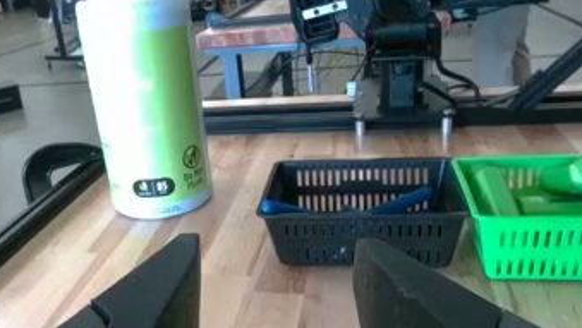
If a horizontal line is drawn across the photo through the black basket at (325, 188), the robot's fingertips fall below it.
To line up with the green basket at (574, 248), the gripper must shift right.
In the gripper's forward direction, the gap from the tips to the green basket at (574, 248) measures 0.254 metres.
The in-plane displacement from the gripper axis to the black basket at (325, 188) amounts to 0.081 metres right and 0.140 metres down.
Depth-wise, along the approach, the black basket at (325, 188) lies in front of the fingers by 0.404 metres.
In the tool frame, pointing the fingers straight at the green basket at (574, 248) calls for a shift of 0.233 metres right and 0.126 metres down.
